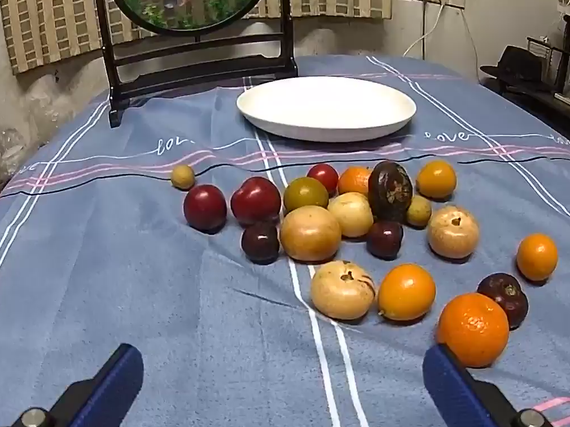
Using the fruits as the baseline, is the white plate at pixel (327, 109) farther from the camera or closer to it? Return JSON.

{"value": "farther"}

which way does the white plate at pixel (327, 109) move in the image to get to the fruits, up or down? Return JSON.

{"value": "down"}

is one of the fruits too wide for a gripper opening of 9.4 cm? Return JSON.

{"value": false}

